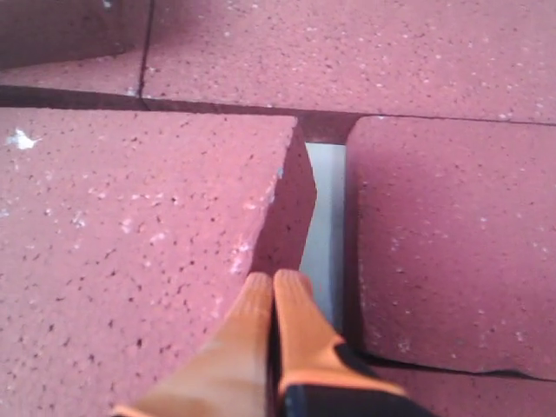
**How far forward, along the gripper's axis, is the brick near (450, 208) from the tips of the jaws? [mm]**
87 millimeters

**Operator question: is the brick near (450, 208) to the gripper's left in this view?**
no

